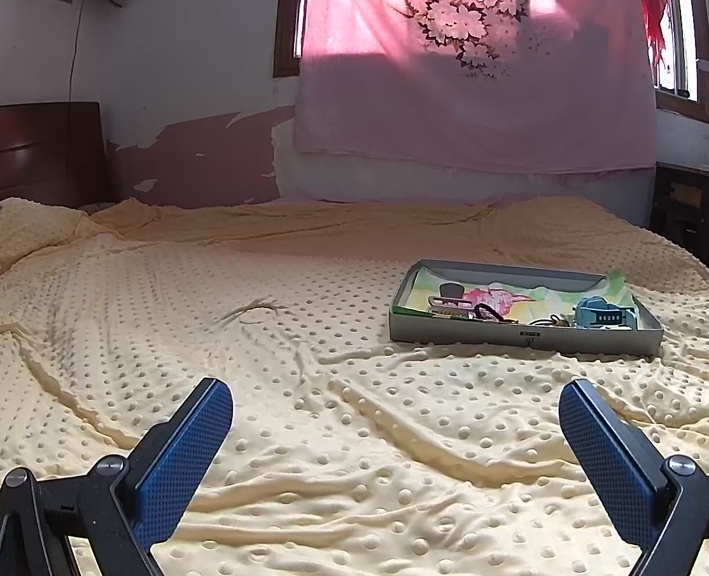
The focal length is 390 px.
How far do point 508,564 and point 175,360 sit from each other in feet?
1.156

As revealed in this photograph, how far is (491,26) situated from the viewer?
108.5 cm

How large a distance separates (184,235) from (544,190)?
1226 millimetres

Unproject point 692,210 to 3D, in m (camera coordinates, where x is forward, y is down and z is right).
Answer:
(0.912, -0.246, 1.098)

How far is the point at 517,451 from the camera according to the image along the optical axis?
26.5cm

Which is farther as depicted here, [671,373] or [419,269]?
[419,269]

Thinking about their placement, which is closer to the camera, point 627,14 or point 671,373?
point 671,373

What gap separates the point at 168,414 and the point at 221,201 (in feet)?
4.373

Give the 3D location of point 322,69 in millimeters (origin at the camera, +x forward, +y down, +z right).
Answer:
(1235, -768, -131)

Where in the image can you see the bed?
[338,431]

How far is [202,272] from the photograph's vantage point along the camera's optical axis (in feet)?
2.213

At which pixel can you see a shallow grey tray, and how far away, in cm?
(524, 337), 41.1 cm

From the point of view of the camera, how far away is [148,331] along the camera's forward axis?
46.4 centimetres

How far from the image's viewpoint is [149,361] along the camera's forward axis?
0.372m

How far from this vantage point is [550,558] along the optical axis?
0.540 ft

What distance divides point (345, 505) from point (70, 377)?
1.096ft

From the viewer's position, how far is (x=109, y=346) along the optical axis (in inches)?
16.33

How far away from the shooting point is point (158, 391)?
1.058 feet

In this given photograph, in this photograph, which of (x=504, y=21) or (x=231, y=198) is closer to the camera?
(x=504, y=21)
